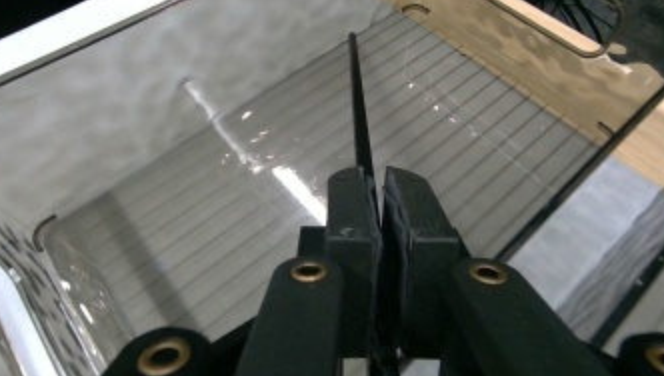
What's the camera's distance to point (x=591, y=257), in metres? approximately 0.192 metres
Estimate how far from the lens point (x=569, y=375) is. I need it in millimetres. approximately 51 millimetres
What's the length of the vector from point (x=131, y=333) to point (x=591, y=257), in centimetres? approximately 19.9 centimetres
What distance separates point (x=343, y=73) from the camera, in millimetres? approximately 247 millimetres
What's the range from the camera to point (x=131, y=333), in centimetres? approximately 18.0 centimetres
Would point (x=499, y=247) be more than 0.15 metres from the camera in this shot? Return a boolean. true
